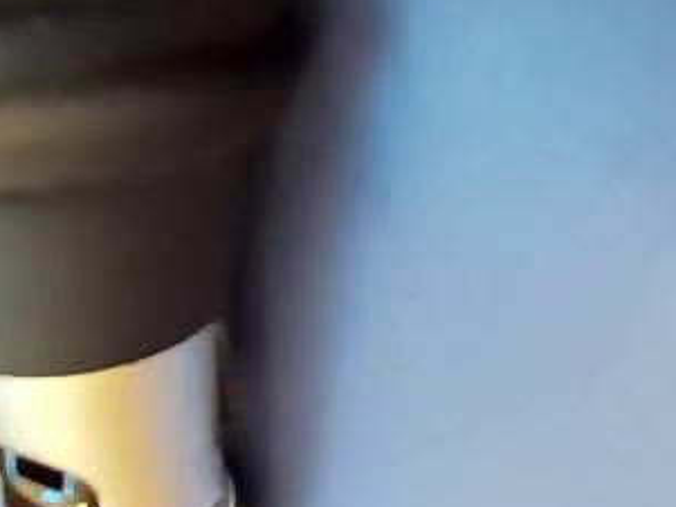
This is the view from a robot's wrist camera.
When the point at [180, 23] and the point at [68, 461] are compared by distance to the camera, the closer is the point at [180, 23].
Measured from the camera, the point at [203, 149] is 0.080 metres away.
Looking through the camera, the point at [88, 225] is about 0.081 metres away.
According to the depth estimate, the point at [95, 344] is 0.087 metres from the camera.
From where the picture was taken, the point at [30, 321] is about 0.085 metres away.
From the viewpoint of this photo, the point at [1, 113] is 0.072 metres away.
